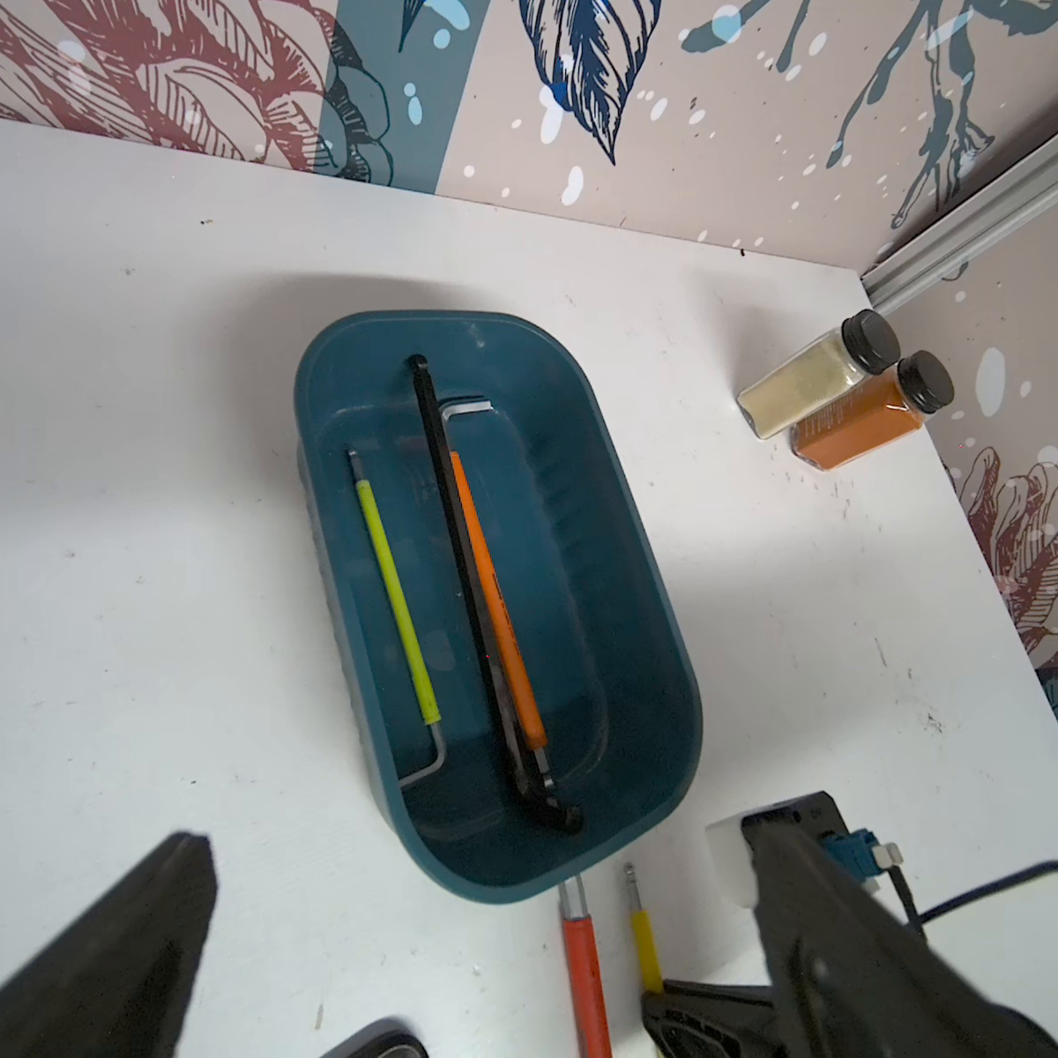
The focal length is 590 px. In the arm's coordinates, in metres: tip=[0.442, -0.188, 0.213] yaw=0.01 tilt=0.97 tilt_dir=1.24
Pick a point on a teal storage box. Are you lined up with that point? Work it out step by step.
Teal storage box: at (632, 622)
Where the gripper would land, going straight down: (288, 823)
Gap right in the picture: about 0.159 m
Gap up in the picture: about 0.088 m
Picture right, in the arm's axes = (cos(yaw), sin(yaw)) = (cos(0.01), sin(0.01)) = (1.000, 0.010)
Picture up, in the arm's axes = (-sin(yaw), cos(yaw)) = (-0.010, 1.000)
Move = gap right * picture right + gap up * picture up = 0.159 * (1.000, 0.010) + 0.088 * (-0.010, 1.000) = (0.158, 0.090) m
Target = tip + move = (0.442, -0.188) + (0.158, 0.090) = (0.600, -0.098) m
Distance to move = sqrt(0.158^2 + 0.090^2) = 0.182 m
Lined up (within 0.02 m)? 0.182 >= 0.02, so no
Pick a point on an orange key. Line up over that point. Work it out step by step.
Orange key: at (497, 605)
Where the gripper would land, going straight down: (288, 823)
Gap right in the picture: about 0.093 m
Gap up in the picture: about 0.098 m
Picture right, in the arm's axes = (cos(yaw), sin(yaw)) = (cos(0.01), sin(0.01)) = (1.000, 0.010)
Picture up, in the arm's axes = (-sin(yaw), cos(yaw)) = (-0.010, 1.000)
Move = gap right * picture right + gap up * picture up = 0.093 * (1.000, 0.010) + 0.098 * (-0.010, 1.000) = (0.092, 0.099) m
Target = tip + move = (0.442, -0.188) + (0.092, 0.099) = (0.534, -0.089) m
Distance to move = sqrt(0.092^2 + 0.099^2) = 0.135 m
Already lined up (within 0.02 m)? 0.135 >= 0.02, so no
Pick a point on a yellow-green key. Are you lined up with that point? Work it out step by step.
Yellow-green key: at (394, 594)
Where the gripper would land, going straight down: (288, 823)
Gap right in the picture: about 0.039 m
Gap up in the picture: about 0.100 m
Picture right, in the arm's axes = (cos(yaw), sin(yaw)) = (cos(0.01), sin(0.01)) = (1.000, 0.010)
Picture up, in the arm's axes = (-sin(yaw), cos(yaw)) = (-0.010, 1.000)
Move = gap right * picture right + gap up * picture up = 0.039 * (1.000, 0.010) + 0.100 * (-0.010, 1.000) = (0.038, 0.100) m
Target = tip + move = (0.442, -0.188) + (0.038, 0.100) = (0.480, -0.088) m
Distance to move = sqrt(0.038^2 + 0.100^2) = 0.107 m
Lined up (within 0.02 m)? 0.107 >= 0.02, so no
